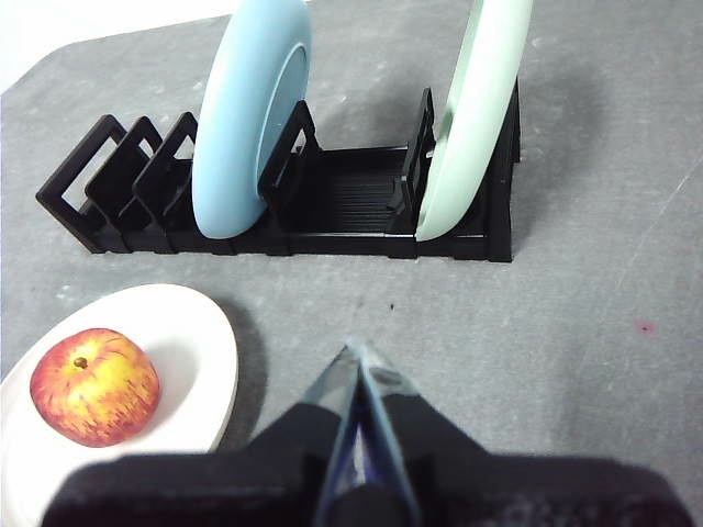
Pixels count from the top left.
Compared with pixel (240,99), is pixel (489,56) closer to the camera? Yes.
Estimate how far from the lens pixel (536,425) is. (Unit: inches) Number only. 11.1
Compared with pixel (562,160), is pixel (33,464) closer to the camera? Yes.
What's the depth to pixel (577,316)? (Unit: inches) Number only. 12.5
